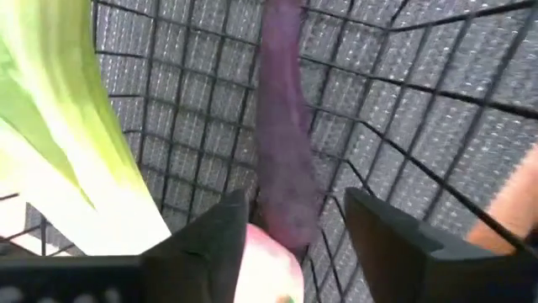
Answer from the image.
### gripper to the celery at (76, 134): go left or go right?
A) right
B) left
B

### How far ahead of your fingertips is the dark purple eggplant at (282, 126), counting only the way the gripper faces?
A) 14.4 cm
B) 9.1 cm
B

